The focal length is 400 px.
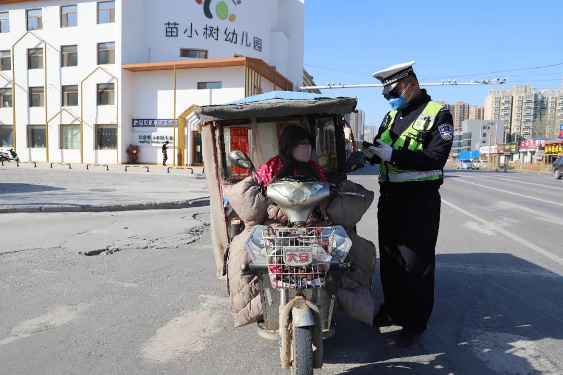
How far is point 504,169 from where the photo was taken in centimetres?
4844

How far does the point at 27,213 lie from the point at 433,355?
904 centimetres

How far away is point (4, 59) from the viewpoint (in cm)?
3222

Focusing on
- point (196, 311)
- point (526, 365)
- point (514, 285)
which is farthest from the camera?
point (514, 285)

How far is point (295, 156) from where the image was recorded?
316 cm

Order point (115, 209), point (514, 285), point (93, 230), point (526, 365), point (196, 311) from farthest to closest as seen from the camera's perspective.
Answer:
point (115, 209), point (93, 230), point (514, 285), point (196, 311), point (526, 365)

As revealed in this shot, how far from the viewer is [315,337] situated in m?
2.38

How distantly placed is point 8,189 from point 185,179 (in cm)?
727

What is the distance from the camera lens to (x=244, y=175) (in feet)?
14.1

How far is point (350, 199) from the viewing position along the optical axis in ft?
9.74

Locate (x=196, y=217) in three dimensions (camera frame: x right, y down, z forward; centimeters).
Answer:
(-189, 66, 888)

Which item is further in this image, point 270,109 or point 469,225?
point 469,225

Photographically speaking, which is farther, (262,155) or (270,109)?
(262,155)

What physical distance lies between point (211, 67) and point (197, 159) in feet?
21.8

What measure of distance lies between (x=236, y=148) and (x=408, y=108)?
6.14 ft

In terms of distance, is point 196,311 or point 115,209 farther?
point 115,209

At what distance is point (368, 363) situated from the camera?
2869mm

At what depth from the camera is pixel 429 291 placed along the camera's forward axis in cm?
317

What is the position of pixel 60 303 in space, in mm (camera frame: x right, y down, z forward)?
(-2162, 1141, 3928)

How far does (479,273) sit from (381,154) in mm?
2896

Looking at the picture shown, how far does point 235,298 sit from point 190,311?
1020 mm

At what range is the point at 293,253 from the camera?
237cm

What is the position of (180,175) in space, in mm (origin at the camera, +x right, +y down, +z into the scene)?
(-5219, -604, 20641)
